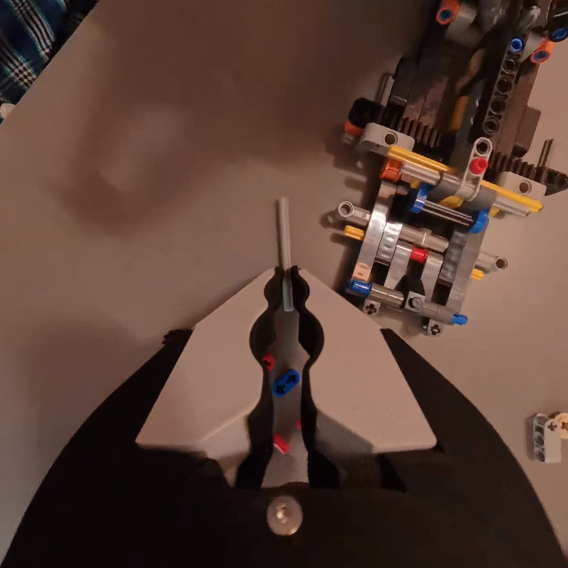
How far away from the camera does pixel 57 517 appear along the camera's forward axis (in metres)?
0.050

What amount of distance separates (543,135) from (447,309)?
0.344ft

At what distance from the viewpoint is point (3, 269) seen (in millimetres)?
156

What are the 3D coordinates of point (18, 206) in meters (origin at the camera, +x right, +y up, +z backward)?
(-0.131, 0.037, -0.157)

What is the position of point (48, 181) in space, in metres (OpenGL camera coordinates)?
(-0.116, 0.050, -0.158)

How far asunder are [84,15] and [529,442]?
1.037ft

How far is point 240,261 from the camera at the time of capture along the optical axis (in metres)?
0.157

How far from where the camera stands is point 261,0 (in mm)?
161

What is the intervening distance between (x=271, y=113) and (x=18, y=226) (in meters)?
0.137

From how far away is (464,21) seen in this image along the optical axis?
0.144 m

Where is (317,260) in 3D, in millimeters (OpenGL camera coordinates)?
(17, 11, -157)

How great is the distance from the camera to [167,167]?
158mm

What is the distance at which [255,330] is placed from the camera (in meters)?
0.095

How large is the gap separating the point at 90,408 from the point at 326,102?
194mm

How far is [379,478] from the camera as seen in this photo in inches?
2.18

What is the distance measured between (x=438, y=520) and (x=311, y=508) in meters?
0.020

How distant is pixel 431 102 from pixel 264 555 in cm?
18.4

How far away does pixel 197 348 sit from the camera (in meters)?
0.086
